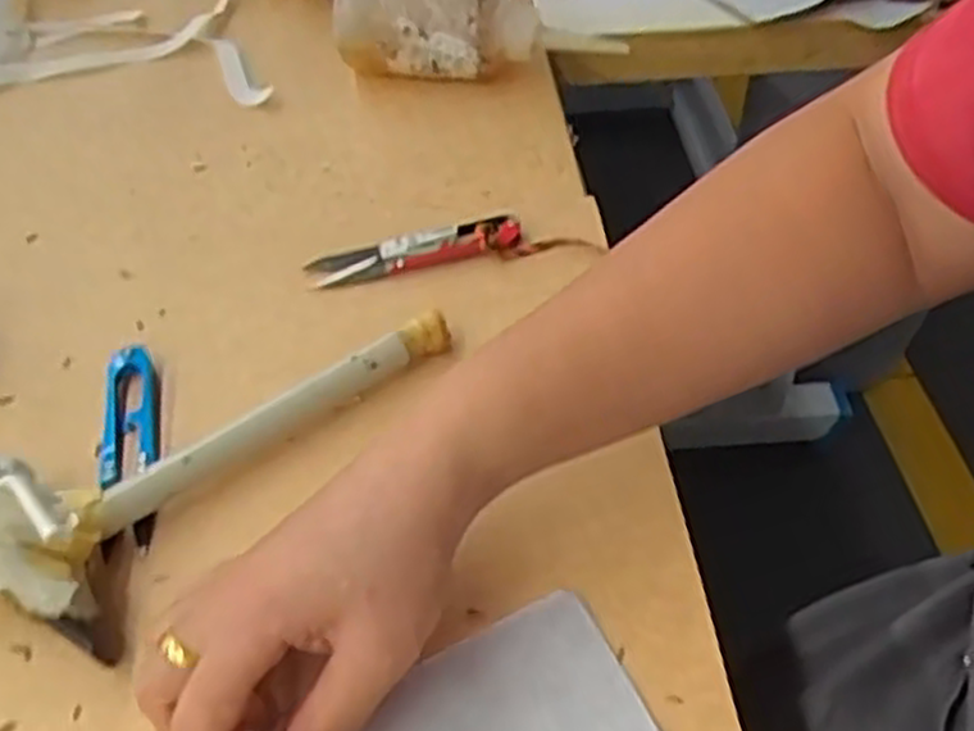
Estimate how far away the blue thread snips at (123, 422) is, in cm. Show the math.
Opposite edges: (149, 351), (132, 535)
Physical size across the view: about 7.6 cm
Size in the image = sqrt((149 - 132)^2 + (535 - 351)^2) = 185 px
Focal length: about 990 px
Depth = focal length * physical size / size in the image = 990 * 7.6 / 185 = 40.7 cm
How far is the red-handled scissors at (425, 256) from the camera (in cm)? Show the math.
Opposite edges: (307, 273), (521, 227)
Physical size across the view: about 10.7 cm
Size in the image = sqrt((521 - 307)^2 + (273 - 227)^2) = 219 px
Depth = focal length * physical size / size in the image = 990 * 10.7 / 219 = 48.4 cm
